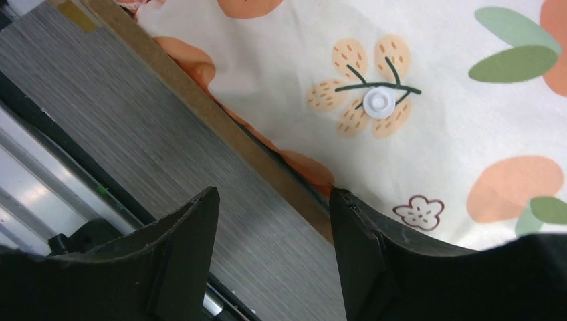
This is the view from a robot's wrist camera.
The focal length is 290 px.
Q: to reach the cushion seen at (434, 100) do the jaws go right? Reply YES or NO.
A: YES
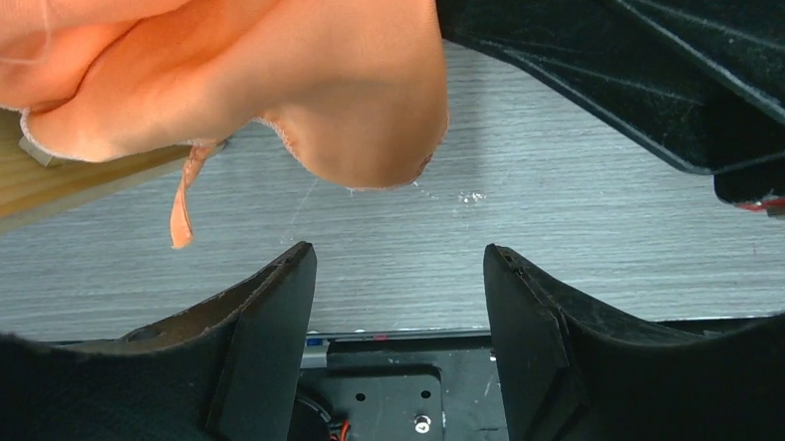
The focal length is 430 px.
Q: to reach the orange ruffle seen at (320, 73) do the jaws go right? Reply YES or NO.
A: NO
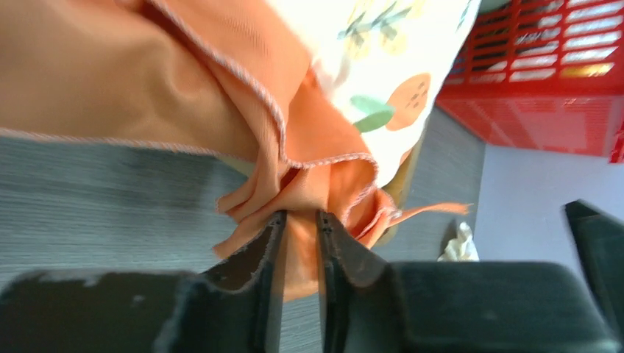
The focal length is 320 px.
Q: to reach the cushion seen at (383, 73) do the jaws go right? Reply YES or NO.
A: YES
